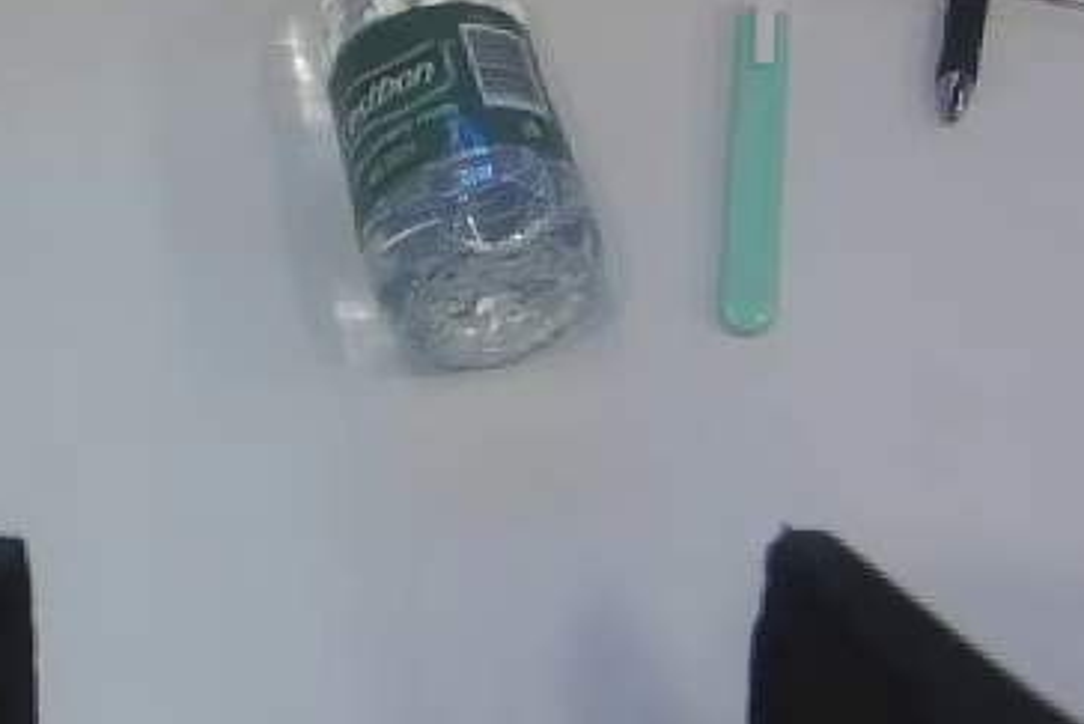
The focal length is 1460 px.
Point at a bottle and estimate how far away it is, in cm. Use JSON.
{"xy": [477, 239], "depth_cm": 36.1}
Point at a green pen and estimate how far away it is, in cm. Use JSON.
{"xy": [757, 159], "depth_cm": 42.7}
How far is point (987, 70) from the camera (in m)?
0.452
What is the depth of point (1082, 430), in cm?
37.6
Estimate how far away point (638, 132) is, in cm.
44.1
